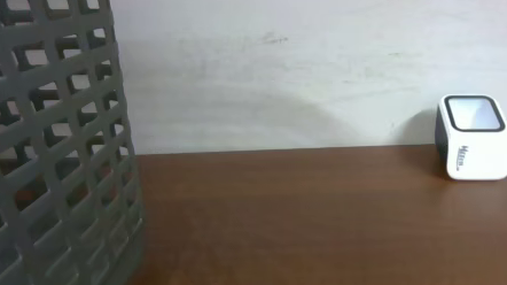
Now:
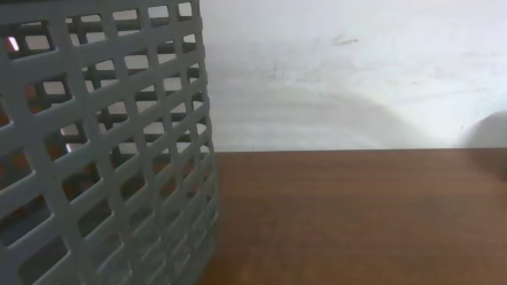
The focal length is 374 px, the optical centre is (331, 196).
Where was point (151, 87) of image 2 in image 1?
[52, 85]
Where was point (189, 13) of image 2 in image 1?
[96, 5]
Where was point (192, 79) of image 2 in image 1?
[105, 77]
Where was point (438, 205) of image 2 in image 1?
[370, 201]
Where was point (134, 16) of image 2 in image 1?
[27, 6]
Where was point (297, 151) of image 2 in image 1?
[231, 151]
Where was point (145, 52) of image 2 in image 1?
[40, 46]
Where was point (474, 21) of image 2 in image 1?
[399, 23]
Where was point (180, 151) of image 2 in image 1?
[94, 153]
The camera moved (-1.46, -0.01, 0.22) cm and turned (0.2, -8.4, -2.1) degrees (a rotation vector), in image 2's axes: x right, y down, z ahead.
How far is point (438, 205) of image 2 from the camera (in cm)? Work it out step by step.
Same point in image 1: (370, 201)
Lens distortion: small
Without the rotation = (370, 201) rotated by (-0.2, 8.4, 2.1) degrees = (426, 205)
Disparity in x = 426 - 438 = -12 px
Pixels from centre = 426 - 331 = 95 px
Depth = (focal length · move right - pixels from centre · move ahead) / disparity = (374 · (-1.46) - 95 · 0.22) / (-12) = (-546.04 - 20.9) / (-12) = -566.94 / (-12) = 47.2 cm
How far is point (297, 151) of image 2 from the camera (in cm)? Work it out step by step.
Same point in image 1: (231, 151)
Lens distortion: small
Without the rotation = (231, 151) rotated by (-0.2, 8.4, 2.1) degrees = (290, 151)
Disparity in x = 290 - 297 = -7 px, too small to triangulate
Depth by eye ≈ 65.1 cm
